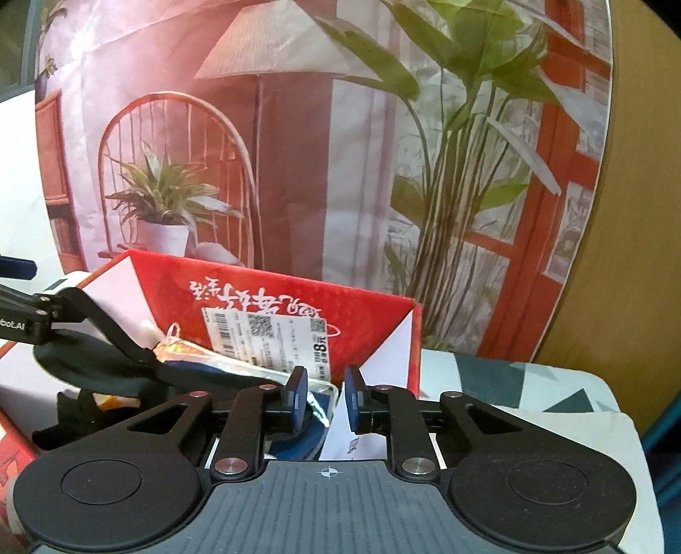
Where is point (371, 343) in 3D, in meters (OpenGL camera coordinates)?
(0.041, -0.042, -0.276)

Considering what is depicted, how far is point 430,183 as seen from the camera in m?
0.40

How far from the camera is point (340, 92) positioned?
0.37m

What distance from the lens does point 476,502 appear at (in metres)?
0.04

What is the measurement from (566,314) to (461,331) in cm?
19.0

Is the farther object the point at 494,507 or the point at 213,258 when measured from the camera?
the point at 213,258

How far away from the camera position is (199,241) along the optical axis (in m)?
0.56

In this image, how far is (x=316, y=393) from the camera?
29.6cm

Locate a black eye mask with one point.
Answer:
(98,367)

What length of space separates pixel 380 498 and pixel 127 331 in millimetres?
348

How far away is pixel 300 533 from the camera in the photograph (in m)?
0.04

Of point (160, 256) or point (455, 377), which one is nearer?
point (160, 256)

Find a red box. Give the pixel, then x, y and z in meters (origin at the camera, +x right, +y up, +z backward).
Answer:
(375,324), at (0.042, -0.024, -0.265)

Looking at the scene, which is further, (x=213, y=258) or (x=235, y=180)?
(x=213, y=258)

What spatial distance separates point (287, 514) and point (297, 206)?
1.531 ft

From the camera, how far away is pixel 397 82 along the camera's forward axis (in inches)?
13.43

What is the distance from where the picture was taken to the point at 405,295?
0.50 meters

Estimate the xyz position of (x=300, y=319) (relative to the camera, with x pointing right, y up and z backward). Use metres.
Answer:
(-0.021, -0.021, -0.282)

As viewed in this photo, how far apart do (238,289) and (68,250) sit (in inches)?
31.66

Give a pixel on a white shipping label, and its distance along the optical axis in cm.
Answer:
(264,337), 30.4 cm
